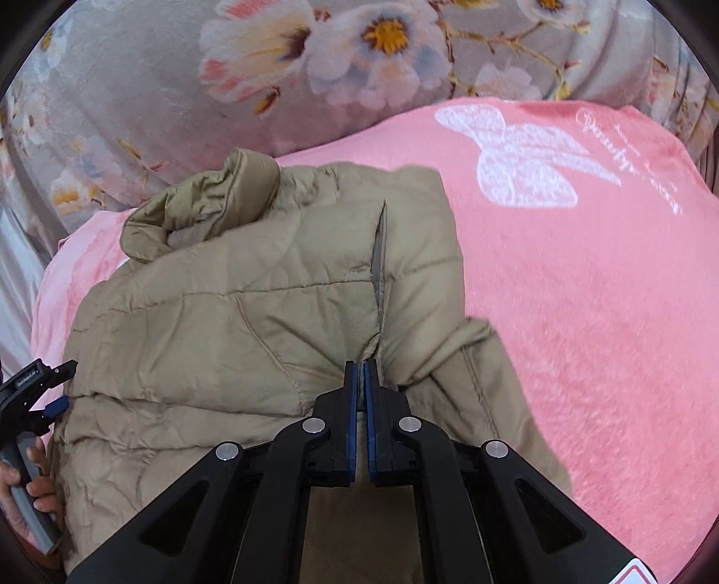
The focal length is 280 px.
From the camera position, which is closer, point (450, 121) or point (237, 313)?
point (237, 313)

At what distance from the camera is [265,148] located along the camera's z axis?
1.302 feet

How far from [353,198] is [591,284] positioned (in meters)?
0.174

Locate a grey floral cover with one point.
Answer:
(135, 90)

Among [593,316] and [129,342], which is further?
[129,342]

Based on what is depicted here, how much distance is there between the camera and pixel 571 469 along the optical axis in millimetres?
82

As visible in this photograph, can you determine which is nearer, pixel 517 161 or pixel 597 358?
pixel 597 358

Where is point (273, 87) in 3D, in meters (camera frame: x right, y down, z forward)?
(-0.123, -0.299, 0.291)

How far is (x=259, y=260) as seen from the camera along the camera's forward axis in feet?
0.517

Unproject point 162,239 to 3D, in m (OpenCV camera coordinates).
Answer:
(-0.261, -0.079, 0.290)

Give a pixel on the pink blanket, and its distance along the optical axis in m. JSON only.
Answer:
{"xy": [584, 292], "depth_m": 0.136}

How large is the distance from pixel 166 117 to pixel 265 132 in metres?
0.179

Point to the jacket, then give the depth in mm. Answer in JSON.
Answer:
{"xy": [225, 315], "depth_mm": 144}

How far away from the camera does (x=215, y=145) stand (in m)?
0.365

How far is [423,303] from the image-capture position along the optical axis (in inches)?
4.93

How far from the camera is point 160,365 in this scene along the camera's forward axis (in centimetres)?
13.1

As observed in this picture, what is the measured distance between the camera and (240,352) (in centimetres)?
13.3

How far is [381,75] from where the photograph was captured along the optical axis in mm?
309

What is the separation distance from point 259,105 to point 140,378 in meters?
0.383

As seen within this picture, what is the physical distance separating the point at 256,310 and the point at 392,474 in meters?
0.111
